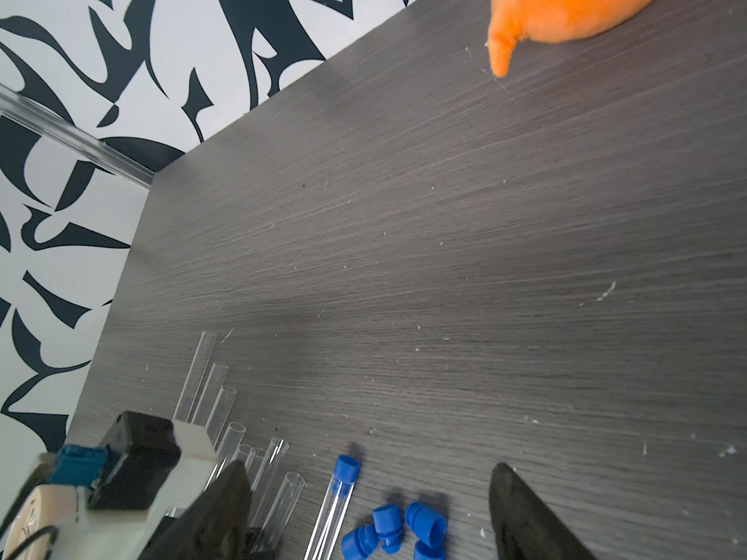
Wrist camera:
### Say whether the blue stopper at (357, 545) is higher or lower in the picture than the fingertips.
Lower.

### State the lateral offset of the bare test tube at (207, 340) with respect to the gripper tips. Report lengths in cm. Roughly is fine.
21 cm to the left.

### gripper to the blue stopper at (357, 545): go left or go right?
Left.

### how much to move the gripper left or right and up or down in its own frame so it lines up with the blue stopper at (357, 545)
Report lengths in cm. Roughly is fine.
1 cm to the left, 12 cm down.

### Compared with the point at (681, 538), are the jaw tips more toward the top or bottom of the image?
Top.

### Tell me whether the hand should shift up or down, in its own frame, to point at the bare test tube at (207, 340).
Down.

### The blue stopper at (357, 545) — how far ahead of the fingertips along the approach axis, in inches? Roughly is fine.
2 in.

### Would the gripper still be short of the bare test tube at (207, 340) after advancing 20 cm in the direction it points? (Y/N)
Y.

